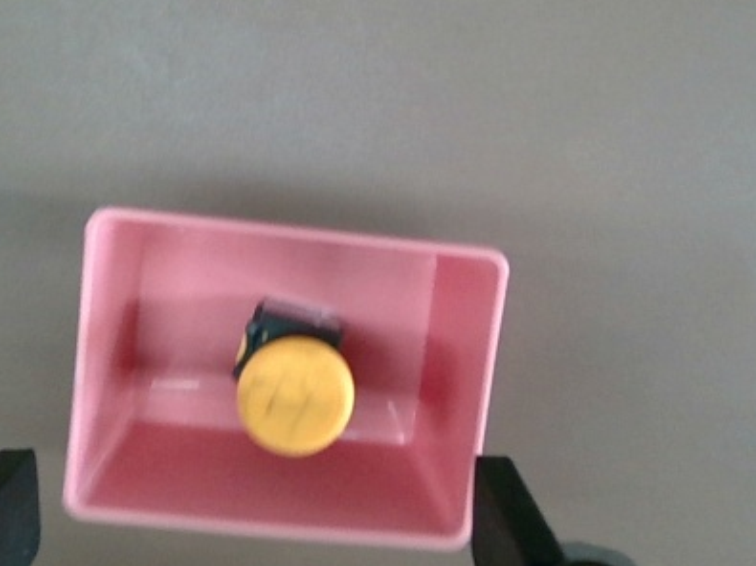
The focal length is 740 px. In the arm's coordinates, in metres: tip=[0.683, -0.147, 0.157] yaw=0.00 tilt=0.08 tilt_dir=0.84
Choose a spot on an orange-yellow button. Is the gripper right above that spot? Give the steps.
Orange-yellow button: pixel (293, 396)
Where the gripper would land: (263, 371)
Error right in the image ≈ 0.010 m
Error up in the image ≈ -0.009 m
Image right, in the arm's axes = (cos(yaw), sin(yaw)) = (cos(0.00), sin(0.00)) = (1.000, 0.000)
Image up, in the arm's axes = (-sin(yaw), cos(yaw)) = (0.000, 1.000)
Move = error right × image right + error up × image up = 0.010 × (1.000, 0.000) + (-0.009) × (0.000, 1.000) = (0.010, -0.009) m
New position = tip + move = (0.683, -0.147) + (0.010, -0.009) = (0.693, -0.156) m
Length of the move = √(0.010² + (-0.009)²) = 0.013 m
Lined up (within 0.02 m)? 0.013 < 0.02, so yes
